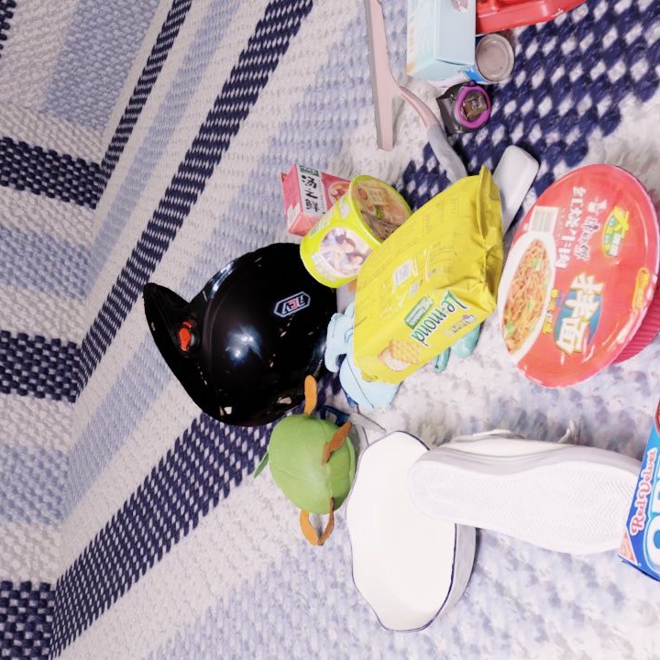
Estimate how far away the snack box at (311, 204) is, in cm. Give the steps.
Endpoints: (300, 164), (300, 236)
True span ≈ 10.0 cm
Span in pixels = 236 − 164 = 72 px
Focal length ≈ 840 px
Distance = focal length × true span ÷ span in pixels = 840 × 10.0 ÷ 72 = 116.7 cm
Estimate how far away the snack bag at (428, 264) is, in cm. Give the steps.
Endpoints: (487, 170), (364, 380)
True span ≈ 26.2 cm
Span in pixels = √((487 − 364)² + (380 − 170)²) = 243 px
Distance = focal length × true span ÷ span in pixels = 840 × 26.2 ÷ 243 = 90.6 cm
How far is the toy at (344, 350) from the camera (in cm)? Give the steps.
Endpoints: (331, 316), (383, 408)
True span ≈ 13.1 cm
Span in pixels = √((383 − 331)² + (408 − 316)²) = 106 px
Distance = focal length × true span ÷ span in pixels = 840 × 13.1 ÷ 106 = 103.8 cm
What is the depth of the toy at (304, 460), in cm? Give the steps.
Endpoints: (308, 376), (320, 545)
True span ≈ 21.9 cm
Span in pixels = √((320 − 308)² + (545 − 376)²) = 169 px
Distance = focal length × true span ÷ span in pixels = 840 × 21.9 ÷ 169 = 108.9 cm
